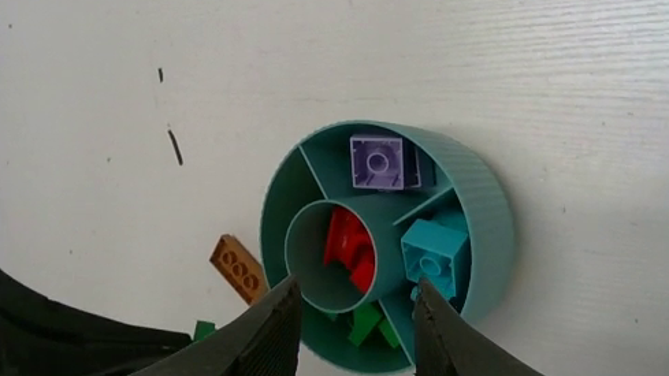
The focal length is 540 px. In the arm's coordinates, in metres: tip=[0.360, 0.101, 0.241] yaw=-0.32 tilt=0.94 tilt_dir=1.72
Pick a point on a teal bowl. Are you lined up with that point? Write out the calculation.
Teal bowl: at (396, 212)
Going straight down, the gripper lands at: (559, 230)
Gap right in the picture ≈ -0.070 m
Gap up in the picture ≈ 0.012 m
Picture right, in the arm's axes = (cos(yaw), sin(yaw)) = (cos(-0.32), sin(-0.32)) = (0.949, -0.315)
Picture up, in the arm's axes = (-sin(yaw), cos(yaw)) = (0.315, 0.949)
Move = gap right × picture right + gap up × picture up = -0.070 × (0.949, -0.315) + 0.012 × (0.315, 0.949) = (-0.063, 0.033) m
Target = tip + move = (0.360, 0.101) + (-0.063, 0.033) = (0.297, 0.134) m
Length of the move = √((-0.063)² + 0.033²) = 0.071 m
Lined up (within 0.02 m)? 0.071 ≥ 0.02, so no
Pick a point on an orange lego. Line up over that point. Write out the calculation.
Orange lego: at (234, 261)
Going straight down, the gripper lands at: (559, 230)
Gap right in the picture ≈ -0.284 m
Gap up in the picture ≈ -0.042 m
Picture right, in the arm's axes = (cos(yaw), sin(yaw)) = (cos(-0.32), sin(-0.32)) = (0.949, -0.315)
Picture up, in the arm's axes = (-sin(yaw), cos(yaw)) = (0.315, 0.949)
Move = gap right × picture right + gap up × picture up = -0.284 × (0.949, -0.315) + (-0.042) × (0.315, 0.949) = (-0.283, 0.050) m
Target = tip + move = (0.360, 0.101) + (-0.283, 0.050) = (0.077, 0.151) m
Length of the move = √((-0.283)² + 0.050²) = 0.287 m
Lined up already (within 0.02 m)? 0.287 ≥ 0.02, so no
